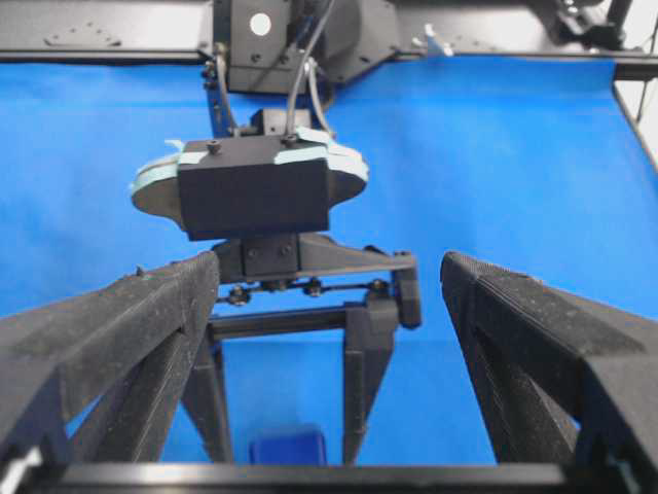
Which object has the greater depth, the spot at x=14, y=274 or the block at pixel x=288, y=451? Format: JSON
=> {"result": "spot at x=14, y=274"}
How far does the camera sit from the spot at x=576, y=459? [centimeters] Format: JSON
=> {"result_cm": 9.3}
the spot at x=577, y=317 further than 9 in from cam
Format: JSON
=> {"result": false}
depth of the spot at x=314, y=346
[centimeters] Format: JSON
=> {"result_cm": 44.5}
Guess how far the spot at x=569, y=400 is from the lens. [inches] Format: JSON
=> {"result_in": 3.7}
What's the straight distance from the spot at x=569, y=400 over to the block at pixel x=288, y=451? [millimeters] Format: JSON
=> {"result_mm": 281}
